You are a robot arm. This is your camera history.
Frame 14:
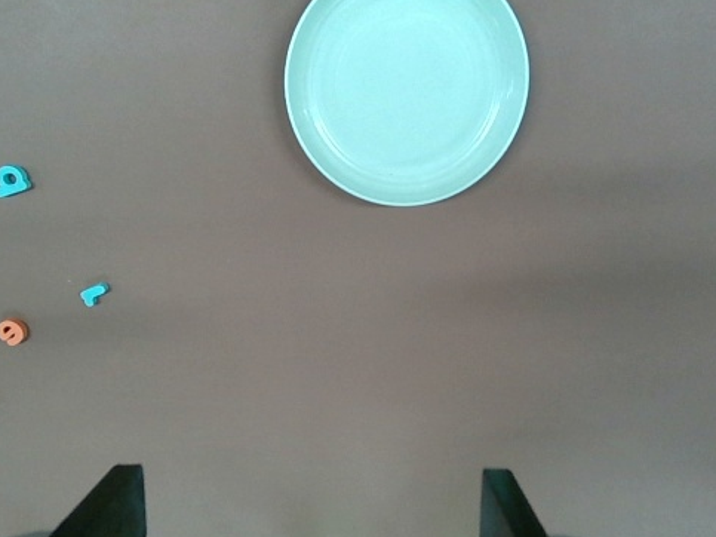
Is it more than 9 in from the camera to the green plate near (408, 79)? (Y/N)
Y
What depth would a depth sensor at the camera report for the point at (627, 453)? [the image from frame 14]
24.2 in
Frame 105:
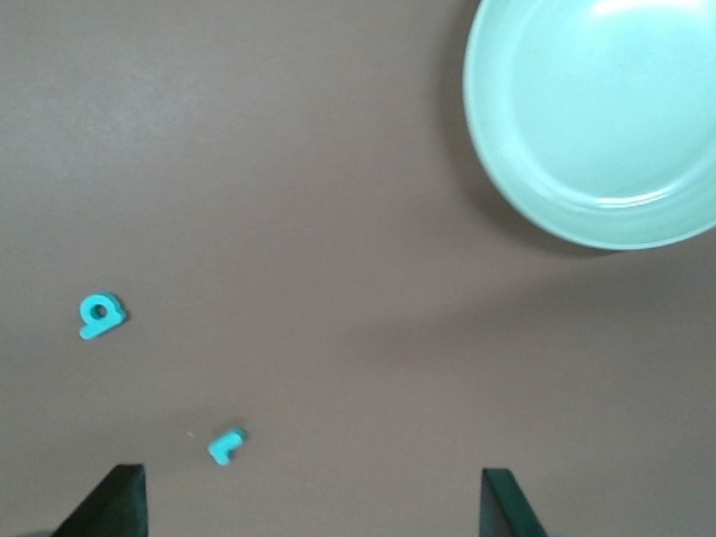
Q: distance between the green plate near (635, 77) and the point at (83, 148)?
13.3 in
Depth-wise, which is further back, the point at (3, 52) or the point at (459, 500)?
the point at (459, 500)
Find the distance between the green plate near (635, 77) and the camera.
13.3 in
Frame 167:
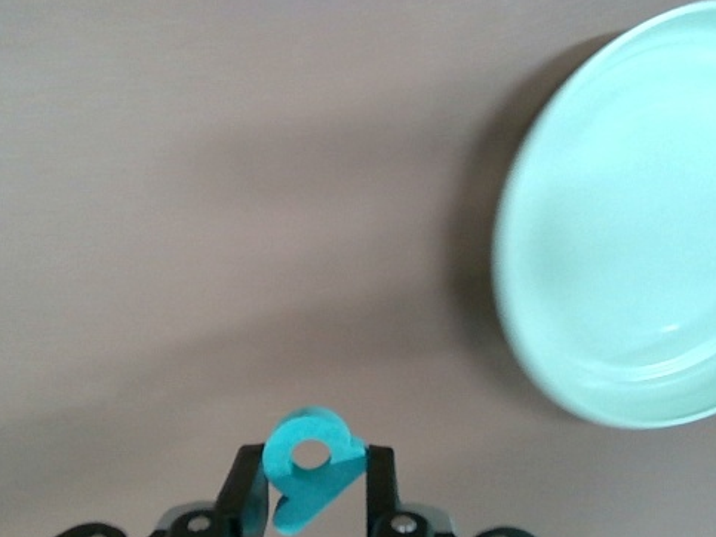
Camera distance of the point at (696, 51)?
10.0 in
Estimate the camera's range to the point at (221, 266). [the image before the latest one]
14.7 in
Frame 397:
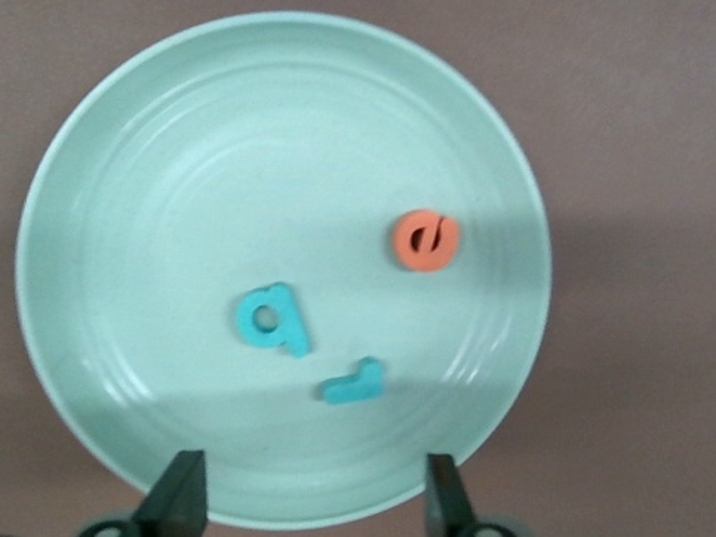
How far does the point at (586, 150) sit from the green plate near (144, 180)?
7.1 in
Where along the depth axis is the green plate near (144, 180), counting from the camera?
8.6 in
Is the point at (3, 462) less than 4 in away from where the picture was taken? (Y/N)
N
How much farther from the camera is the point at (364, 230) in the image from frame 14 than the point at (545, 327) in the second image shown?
6.1 in
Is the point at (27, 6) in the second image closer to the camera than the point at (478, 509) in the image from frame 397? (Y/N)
N
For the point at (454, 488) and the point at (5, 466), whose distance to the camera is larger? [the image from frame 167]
the point at (454, 488)
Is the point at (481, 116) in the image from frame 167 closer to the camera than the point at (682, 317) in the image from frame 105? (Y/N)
Y
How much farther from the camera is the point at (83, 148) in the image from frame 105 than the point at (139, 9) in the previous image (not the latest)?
5.6 in
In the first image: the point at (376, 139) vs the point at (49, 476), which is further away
the point at (49, 476)
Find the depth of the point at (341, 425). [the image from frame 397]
9.8 in
